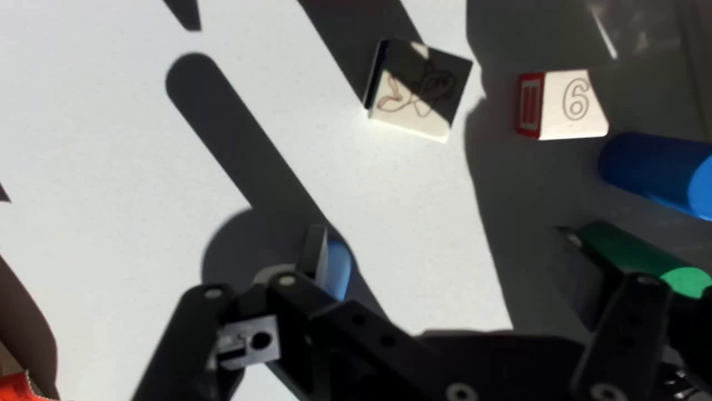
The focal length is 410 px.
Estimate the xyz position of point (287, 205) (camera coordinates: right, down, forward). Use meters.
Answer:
(-0.038, 0.002, 0.219)

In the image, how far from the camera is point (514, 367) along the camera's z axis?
8.5 cm

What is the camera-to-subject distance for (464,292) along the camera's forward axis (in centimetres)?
23.5

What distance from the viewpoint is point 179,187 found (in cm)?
21.6

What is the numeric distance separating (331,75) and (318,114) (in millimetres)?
20

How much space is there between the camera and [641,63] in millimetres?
203

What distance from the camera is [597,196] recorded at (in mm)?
221

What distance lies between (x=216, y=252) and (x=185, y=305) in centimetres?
12.9

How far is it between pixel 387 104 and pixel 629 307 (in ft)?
0.312

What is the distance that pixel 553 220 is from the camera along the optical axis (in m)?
0.224

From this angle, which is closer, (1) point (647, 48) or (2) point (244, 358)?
(2) point (244, 358)

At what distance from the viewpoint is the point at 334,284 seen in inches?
7.59

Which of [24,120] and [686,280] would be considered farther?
[24,120]

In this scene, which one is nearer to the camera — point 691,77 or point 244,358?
point 244,358

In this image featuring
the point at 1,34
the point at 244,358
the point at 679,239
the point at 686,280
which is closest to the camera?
the point at 244,358

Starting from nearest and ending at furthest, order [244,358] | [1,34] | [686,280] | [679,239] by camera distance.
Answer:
1. [244,358]
2. [686,280]
3. [1,34]
4. [679,239]

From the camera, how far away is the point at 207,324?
9.5cm

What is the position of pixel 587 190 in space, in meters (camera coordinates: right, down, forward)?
(0.123, -0.006, 0.220)

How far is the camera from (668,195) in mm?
170

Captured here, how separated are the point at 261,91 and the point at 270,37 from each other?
2.6cm

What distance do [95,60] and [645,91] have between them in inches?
10.75

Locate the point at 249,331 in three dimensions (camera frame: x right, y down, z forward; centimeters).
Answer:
(-3.0, 3.5, 11.1)

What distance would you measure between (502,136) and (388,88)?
92 mm
